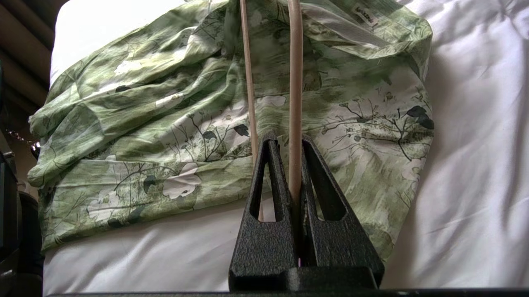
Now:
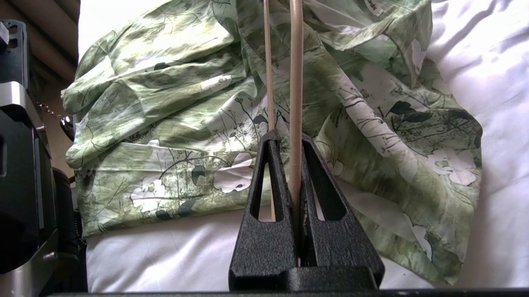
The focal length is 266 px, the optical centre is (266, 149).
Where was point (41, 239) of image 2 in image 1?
[1, 257]
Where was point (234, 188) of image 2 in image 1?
[180, 194]
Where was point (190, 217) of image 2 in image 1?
[139, 223]
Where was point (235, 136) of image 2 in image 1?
[186, 148]
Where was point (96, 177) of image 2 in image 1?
[56, 193]
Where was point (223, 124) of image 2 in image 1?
[175, 138]
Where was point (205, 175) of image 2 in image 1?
[155, 184]
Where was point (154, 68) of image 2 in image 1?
[116, 91]
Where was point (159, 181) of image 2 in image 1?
[114, 192]
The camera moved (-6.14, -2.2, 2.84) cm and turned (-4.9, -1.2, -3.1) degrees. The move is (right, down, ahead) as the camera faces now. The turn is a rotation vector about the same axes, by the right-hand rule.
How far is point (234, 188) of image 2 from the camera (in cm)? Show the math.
Match in image 1: (180, 194)
Lens distortion: small
Corrected for the turn = (180, 194) rotated by (4.9, 1.2, 3.1) degrees = (185, 166)
Parallax in x = 185 - 234 = -49 px
Pixels from centre = 185 - 266 = -81 px
Depth = (focal length * move right - pixels from centre * move ahead) / parallax = (266 * (-6.14) - (-81) * 2.84) / (-49) = (-1633.24 - (-230.04)) / (-49) = -1403.2 / (-49) = 28.6 cm
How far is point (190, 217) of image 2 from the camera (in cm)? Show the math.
Match in image 1: (139, 223)
Lens distortion: small
Corrected for the turn = (139, 223) rotated by (4.9, 1.2, 3.1) degrees = (145, 192)
Parallax in x = 145 - 190 = -45 px
Pixels from centre = 145 - 266 = -121 px
Depth = (focal length * move right - pixels from centre * move ahead) / parallax = (266 * (-6.14) - (-121) * 2.84) / (-45) = (-1633.24 - (-343.64)) / (-45) = -1289.6 / (-45) = 28.7 cm
